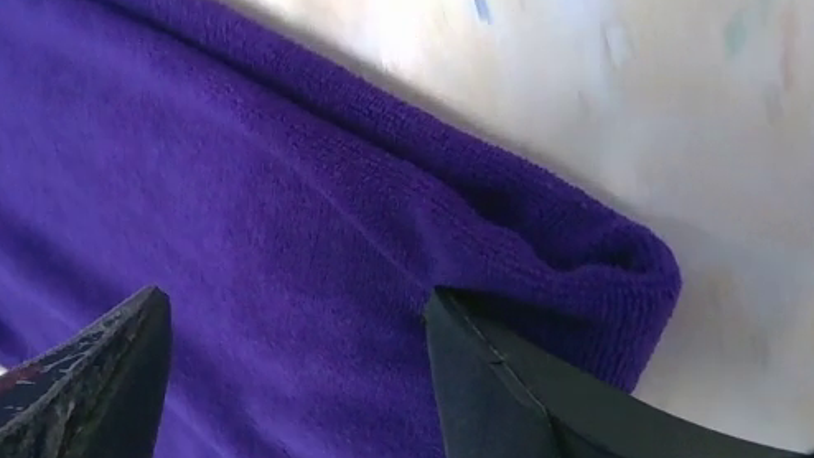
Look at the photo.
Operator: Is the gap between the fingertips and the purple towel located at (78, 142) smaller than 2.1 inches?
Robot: No
